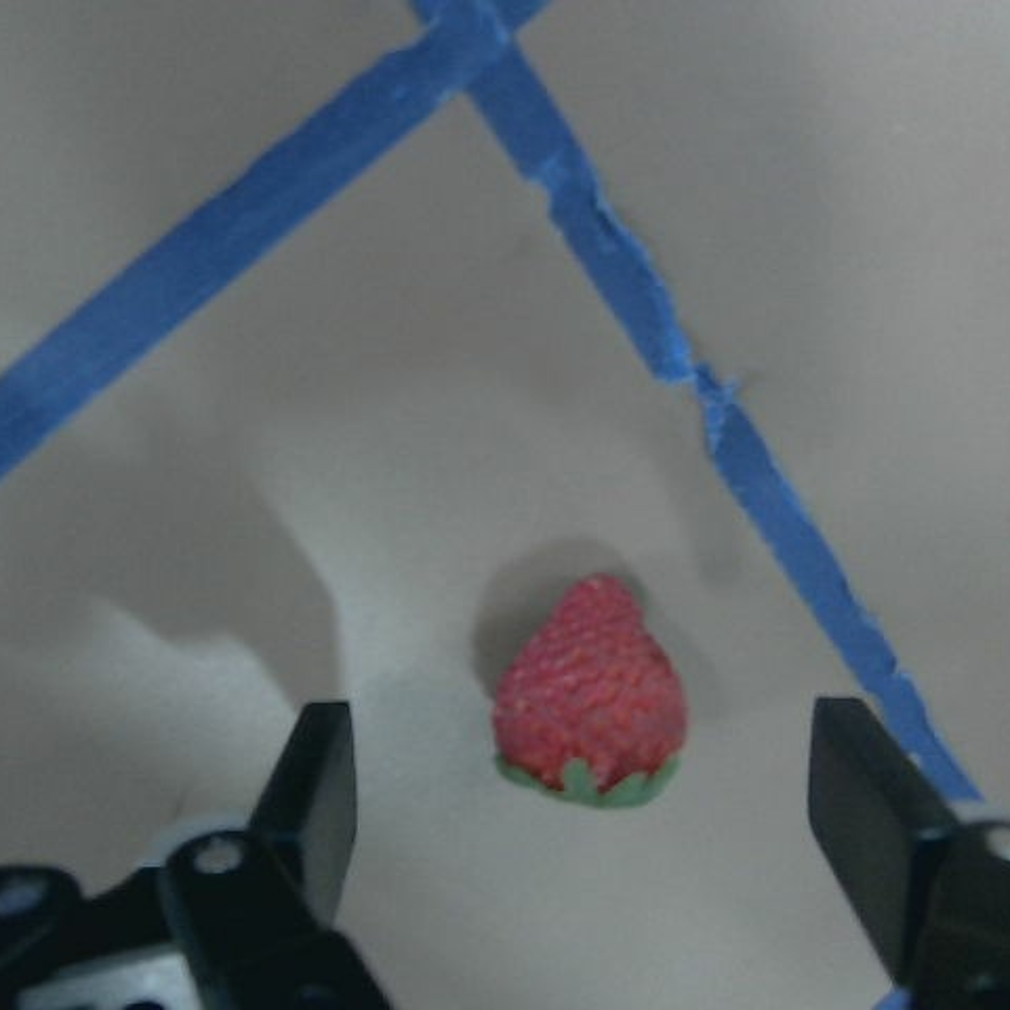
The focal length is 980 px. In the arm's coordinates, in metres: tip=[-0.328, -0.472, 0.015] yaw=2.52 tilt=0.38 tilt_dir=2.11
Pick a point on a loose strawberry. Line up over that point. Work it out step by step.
Loose strawberry: pixel (590, 687)
Spot straight below the gripper: (583, 740)
Gap right in the image: about -0.001 m
Gap up in the image: about 0.014 m
Image right, in the arm's axes = (cos(yaw), sin(yaw)) = (cos(2.52), sin(2.52)) = (-0.813, 0.582)
Image up, in the arm's axes = (-sin(yaw), cos(yaw)) = (-0.582, -0.813)
Move = gap right * image right + gap up * image up = -0.001 * (-0.813, 0.582) + 0.014 * (-0.582, -0.813) = (-0.007, -0.012) m
New position = tip + move = (-0.328, -0.472) + (-0.007, -0.012) = (-0.335, -0.484) m
Distance to move = sqrt((-0.007)^2 + (-0.012)^2) = 0.014 m
Lined up before moving (within 0.02 m)? 0.014 < 0.02, so yes
